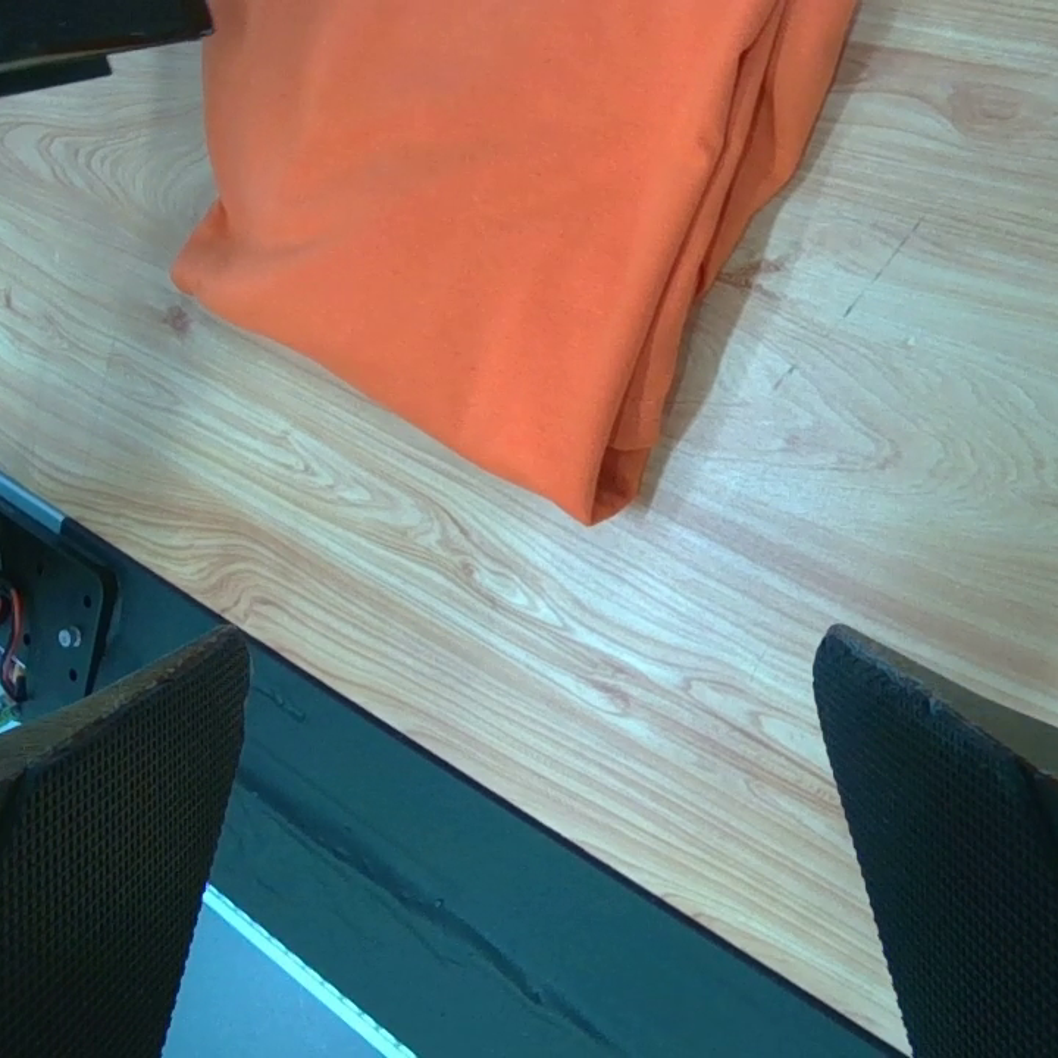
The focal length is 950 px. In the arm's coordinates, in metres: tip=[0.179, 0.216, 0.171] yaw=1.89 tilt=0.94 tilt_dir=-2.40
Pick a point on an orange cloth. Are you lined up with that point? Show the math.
Orange cloth: at (503, 163)
Spot straight below the gripper: (804, 556)
Gap right in the image ≈ -0.091 m
Gap up in the image ≈ 0.126 m
Image right, in the arm's axes = (cos(yaw), sin(yaw)) = (cos(1.89), sin(1.89)) = (-0.314, 0.949)
Image up, in the arm's axes = (-sin(yaw), cos(yaw)) = (-0.949, -0.314)
Move = gap right × image right + gap up × image up = -0.091 × (-0.314, 0.949) + 0.126 × (-0.949, -0.314) = (-0.091, -0.126) m
Goal = tip + move = (0.179, 0.216) + (-0.091, -0.126) = (0.088, 0.090) m
Distance to move = √((-0.091)² + (-0.126)²) = 0.155 m
Lined up (within 0.02 m)? 0.155 ≥ 0.02, so no
